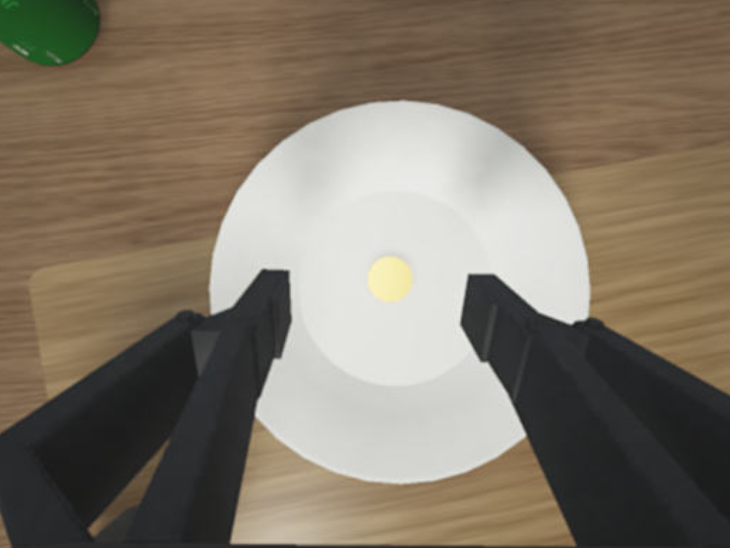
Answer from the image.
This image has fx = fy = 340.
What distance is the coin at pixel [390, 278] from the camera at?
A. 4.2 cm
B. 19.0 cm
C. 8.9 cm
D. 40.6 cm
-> B
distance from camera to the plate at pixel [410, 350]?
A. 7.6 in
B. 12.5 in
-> A
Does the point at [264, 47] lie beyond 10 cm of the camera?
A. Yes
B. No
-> A
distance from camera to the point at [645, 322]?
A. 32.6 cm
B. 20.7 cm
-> B
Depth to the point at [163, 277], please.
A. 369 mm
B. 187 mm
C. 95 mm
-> B
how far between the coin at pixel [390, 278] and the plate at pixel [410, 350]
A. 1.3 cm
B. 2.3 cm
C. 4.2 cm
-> C
